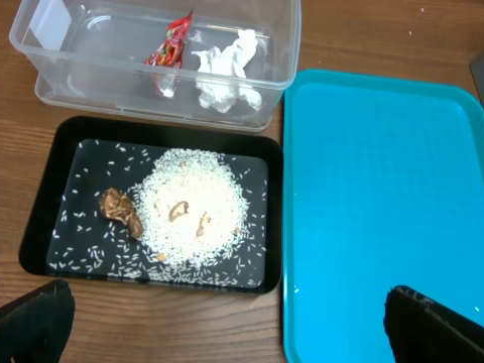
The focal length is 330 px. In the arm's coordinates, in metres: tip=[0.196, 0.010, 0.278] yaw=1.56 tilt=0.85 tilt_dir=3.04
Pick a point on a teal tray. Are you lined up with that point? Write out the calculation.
Teal tray: at (398, 216)
Going straight down, the gripper lands at: (201, 311)
Error right in the image ≈ 0.249 m
Error up in the image ≈ 0.116 m
Image right, in the arm's axes = (cos(yaw), sin(yaw)) = (cos(1.56), sin(1.56)) = (0.011, 1.000)
Image up, in the arm's axes = (-sin(yaw), cos(yaw)) = (-1.000, 0.011)
Move = error right · image right + error up · image up = 0.249 · (0.011, 1.000) + 0.116 · (-1.000, 0.011) = (-0.113, 0.250) m
Goal = tip + move = (0.196, 0.010) + (-0.113, 0.250) = (0.083, 0.260) m
Length of the move = √((-0.113)² + 0.250²) = 0.274 m
Lined up (within 0.02 m)? 0.274 ≥ 0.02, so no
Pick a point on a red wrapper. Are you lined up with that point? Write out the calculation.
Red wrapper: at (165, 56)
Going straight down, the gripper lands at: (201, 311)
Error right in the image ≈ -0.060 m
Error up in the image ≈ 0.304 m
Image right, in the arm's axes = (cos(yaw), sin(yaw)) = (cos(1.56), sin(1.56)) = (0.011, 1.000)
Image up, in the arm's axes = (-sin(yaw), cos(yaw)) = (-1.000, 0.011)
Move = error right · image right + error up · image up = -0.060 · (0.011, 1.000) + 0.304 · (-1.000, 0.011) = (-0.305, -0.057) m
Goal = tip + move = (0.196, 0.010) + (-0.305, -0.057) = (-0.109, -0.047) m
Length of the move = √((-0.305)² + (-0.057)²) = 0.310 m
Lined up (within 0.02 m)? 0.310 ≥ 0.02, so no
